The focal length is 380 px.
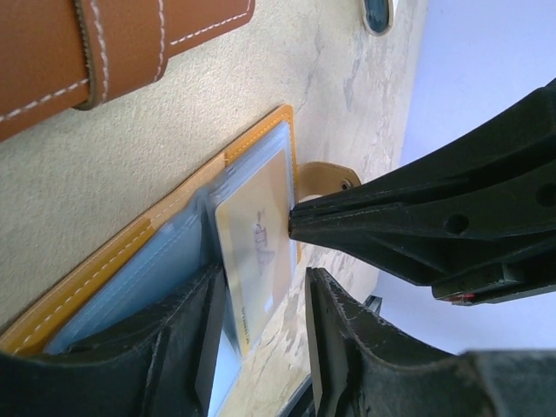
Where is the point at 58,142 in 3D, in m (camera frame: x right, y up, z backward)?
(-0.051, 0.015, -0.087)

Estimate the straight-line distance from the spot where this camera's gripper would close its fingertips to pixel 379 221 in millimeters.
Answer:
56

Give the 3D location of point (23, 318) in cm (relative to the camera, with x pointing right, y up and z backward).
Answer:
(-5.9, -2.5, -8.6)

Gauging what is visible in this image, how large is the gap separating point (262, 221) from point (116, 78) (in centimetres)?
10.3

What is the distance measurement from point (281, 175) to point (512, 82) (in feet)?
1.88

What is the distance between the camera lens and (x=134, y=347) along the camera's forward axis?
0.227 feet

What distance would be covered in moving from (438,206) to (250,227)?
0.08m

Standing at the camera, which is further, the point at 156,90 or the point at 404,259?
the point at 404,259

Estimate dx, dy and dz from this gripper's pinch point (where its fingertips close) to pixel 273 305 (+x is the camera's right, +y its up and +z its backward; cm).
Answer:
(0.3, -2.7, -5.2)

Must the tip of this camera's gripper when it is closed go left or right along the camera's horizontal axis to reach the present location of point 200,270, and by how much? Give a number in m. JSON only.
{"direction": "left", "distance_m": 0.022}

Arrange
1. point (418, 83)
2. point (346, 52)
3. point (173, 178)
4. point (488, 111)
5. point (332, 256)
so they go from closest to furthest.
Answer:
point (173, 178) < point (346, 52) < point (332, 256) < point (488, 111) < point (418, 83)

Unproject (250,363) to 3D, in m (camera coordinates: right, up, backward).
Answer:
(-0.016, -0.089, -0.214)

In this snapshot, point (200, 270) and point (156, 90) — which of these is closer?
point (156, 90)

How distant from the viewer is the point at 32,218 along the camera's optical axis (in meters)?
0.09

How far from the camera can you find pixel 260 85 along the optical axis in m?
0.17

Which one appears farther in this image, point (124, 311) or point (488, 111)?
point (488, 111)

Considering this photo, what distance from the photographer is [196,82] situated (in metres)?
0.13

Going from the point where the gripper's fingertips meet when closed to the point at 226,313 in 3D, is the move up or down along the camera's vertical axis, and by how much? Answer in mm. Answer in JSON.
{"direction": "down", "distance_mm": 19}

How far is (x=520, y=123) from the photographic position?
13.6 centimetres

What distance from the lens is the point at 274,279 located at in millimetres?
195

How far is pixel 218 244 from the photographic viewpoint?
14.1cm

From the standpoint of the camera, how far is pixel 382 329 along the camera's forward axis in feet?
0.27

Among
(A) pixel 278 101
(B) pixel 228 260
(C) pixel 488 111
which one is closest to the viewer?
(B) pixel 228 260

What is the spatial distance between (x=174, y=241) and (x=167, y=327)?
0.04 m

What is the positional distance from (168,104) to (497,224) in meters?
0.12

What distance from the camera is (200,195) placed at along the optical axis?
0.14m
